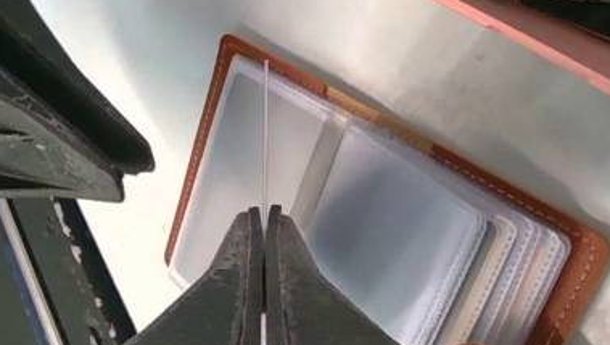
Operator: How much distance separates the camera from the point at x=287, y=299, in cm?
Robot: Roughly 9.7 centimetres from the viewpoint.
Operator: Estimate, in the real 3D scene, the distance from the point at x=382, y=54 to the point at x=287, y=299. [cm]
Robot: Somewhere around 13.9 centimetres.
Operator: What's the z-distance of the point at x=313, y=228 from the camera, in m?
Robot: 0.223 metres.
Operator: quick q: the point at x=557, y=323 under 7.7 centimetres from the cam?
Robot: no
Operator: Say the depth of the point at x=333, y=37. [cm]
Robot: 23.5 centimetres.
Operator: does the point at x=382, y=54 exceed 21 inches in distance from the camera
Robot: no
